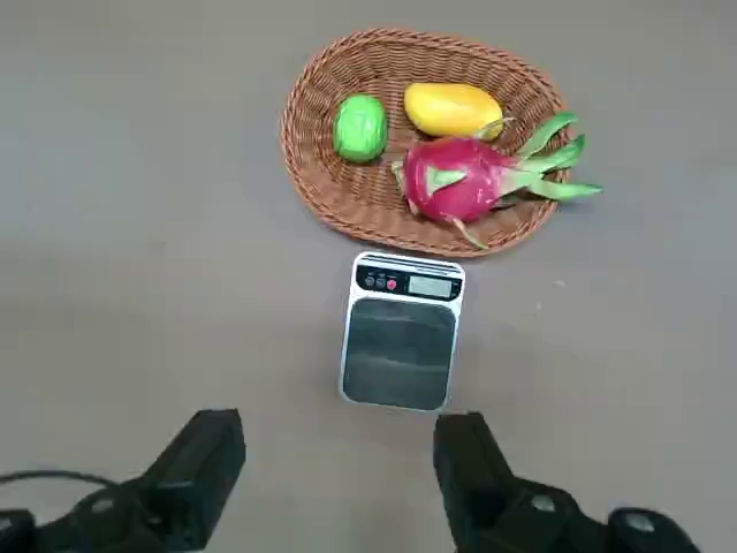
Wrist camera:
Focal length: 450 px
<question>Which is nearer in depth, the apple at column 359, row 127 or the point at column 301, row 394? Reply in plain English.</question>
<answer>The apple at column 359, row 127 is nearer the lens.</answer>
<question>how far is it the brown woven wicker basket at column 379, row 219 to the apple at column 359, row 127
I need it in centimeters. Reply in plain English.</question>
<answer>Around 11.6 cm.</answer>
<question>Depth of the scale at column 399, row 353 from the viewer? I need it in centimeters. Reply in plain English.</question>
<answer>I'd estimate 59.3 cm.</answer>
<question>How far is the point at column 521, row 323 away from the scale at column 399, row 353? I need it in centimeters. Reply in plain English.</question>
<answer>The distance is about 17.2 cm.</answer>
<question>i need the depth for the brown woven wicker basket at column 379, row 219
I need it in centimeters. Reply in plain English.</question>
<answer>Depth: 56.7 cm.</answer>
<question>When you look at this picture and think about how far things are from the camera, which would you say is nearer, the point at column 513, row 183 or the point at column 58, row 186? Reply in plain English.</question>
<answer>That's the point at column 513, row 183.</answer>
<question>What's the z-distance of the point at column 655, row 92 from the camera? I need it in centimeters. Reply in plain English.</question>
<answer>56.7 cm from the camera.</answer>
